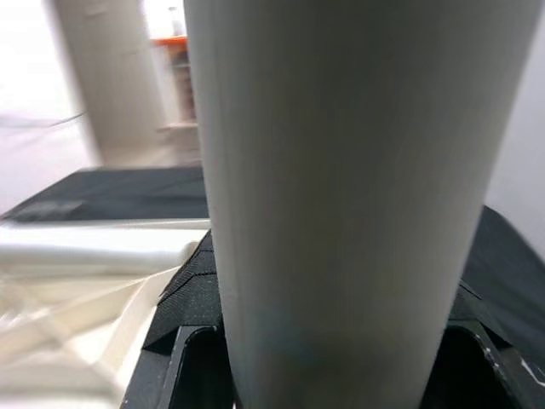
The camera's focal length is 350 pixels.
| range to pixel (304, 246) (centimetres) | 4.8 |
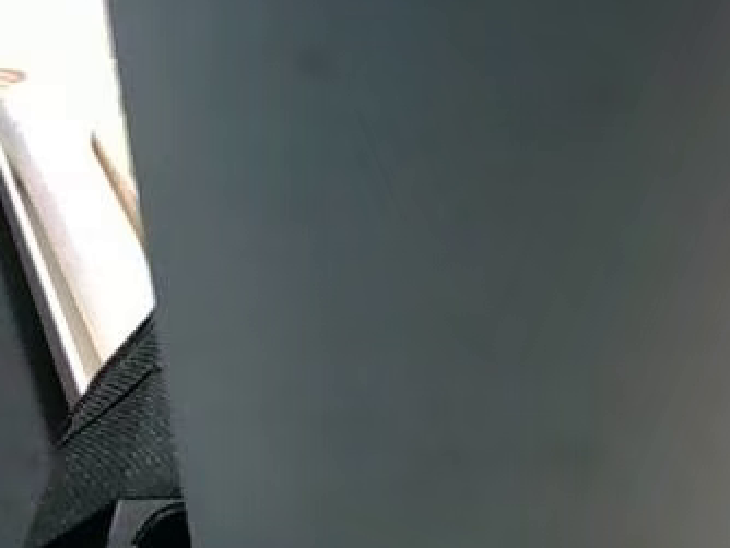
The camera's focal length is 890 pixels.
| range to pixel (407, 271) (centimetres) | 4.6 |
